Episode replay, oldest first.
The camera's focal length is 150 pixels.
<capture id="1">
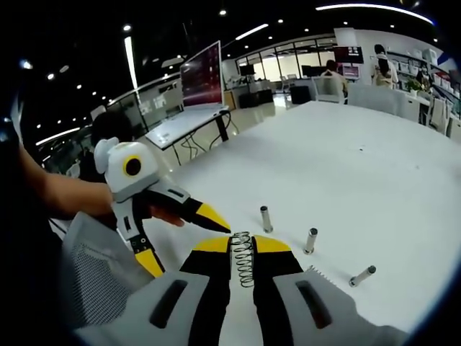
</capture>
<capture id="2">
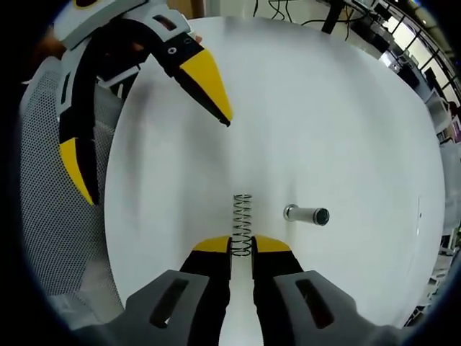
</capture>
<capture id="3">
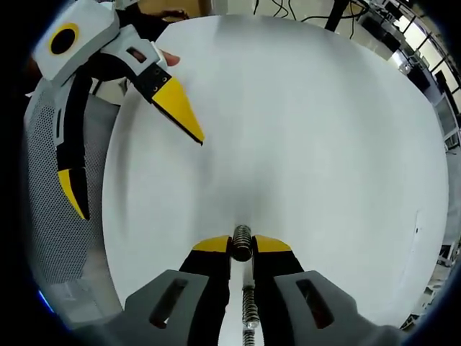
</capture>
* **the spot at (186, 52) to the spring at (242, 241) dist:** 11 inches
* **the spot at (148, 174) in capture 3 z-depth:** 6 inches
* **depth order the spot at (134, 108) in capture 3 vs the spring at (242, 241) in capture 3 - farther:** the spot at (134, 108) in capture 3
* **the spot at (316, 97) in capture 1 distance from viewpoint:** 79 inches
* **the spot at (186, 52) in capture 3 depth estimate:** 8 inches
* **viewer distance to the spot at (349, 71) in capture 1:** 78 inches
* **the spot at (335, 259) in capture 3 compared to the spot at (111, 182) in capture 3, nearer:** the spot at (335, 259) in capture 3
